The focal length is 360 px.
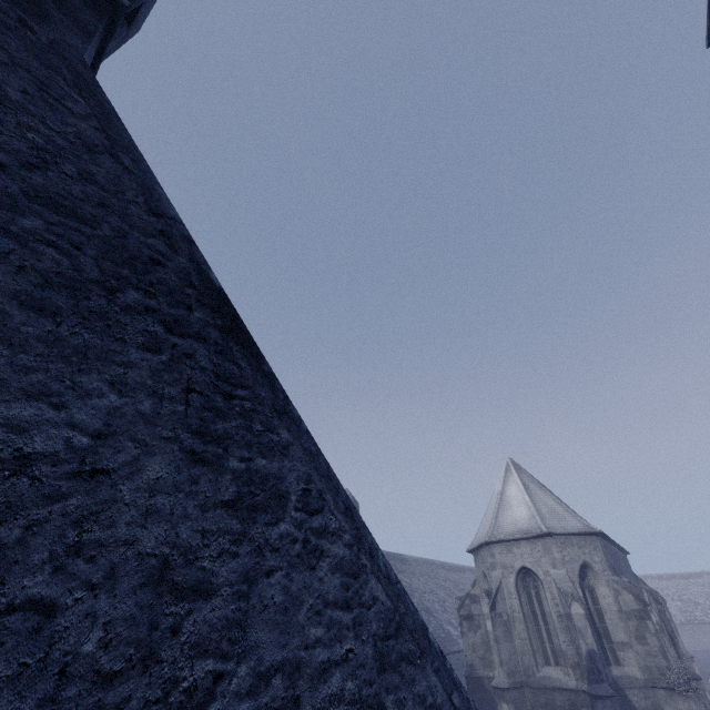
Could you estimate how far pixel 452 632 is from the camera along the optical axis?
23594 millimetres

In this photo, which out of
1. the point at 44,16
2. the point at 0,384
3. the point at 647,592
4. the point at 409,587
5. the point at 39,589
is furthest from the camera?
the point at 409,587

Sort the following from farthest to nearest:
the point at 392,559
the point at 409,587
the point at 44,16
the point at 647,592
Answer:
the point at 392,559 → the point at 409,587 → the point at 647,592 → the point at 44,16

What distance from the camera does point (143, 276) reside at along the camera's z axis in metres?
2.34

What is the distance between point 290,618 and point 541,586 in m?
18.4

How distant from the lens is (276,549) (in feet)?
7.37

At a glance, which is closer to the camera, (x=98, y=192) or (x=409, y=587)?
(x=98, y=192)

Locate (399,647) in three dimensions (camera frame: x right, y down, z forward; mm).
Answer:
(338, 2199, 2670)

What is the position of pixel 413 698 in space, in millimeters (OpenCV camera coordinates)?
(421, 2482, 2566)

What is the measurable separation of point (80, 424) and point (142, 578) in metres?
0.79

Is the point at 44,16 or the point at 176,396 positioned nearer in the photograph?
the point at 176,396

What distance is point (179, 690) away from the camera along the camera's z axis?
5.26 feet

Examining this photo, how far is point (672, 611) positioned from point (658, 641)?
185 feet

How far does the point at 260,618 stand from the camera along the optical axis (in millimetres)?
1997

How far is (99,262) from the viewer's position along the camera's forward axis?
2.15m

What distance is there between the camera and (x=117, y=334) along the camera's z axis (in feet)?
6.73

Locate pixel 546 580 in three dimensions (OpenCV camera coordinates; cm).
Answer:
(847, 999, 1571)

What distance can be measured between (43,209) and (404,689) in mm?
3904

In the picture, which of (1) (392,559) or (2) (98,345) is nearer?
(2) (98,345)

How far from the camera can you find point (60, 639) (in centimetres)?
140

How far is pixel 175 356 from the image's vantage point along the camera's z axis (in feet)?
7.46

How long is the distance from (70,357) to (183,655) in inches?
61.1

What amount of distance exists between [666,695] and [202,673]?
20.2 metres
